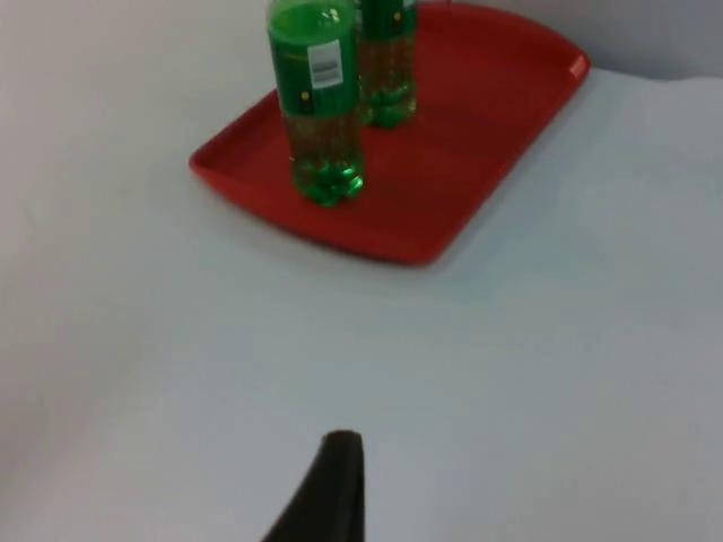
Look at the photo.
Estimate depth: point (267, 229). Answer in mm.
577

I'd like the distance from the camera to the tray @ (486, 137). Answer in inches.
25.1

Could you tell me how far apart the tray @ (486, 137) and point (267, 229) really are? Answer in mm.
223

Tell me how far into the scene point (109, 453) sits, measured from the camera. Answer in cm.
44.6

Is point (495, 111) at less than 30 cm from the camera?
no

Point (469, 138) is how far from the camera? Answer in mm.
639

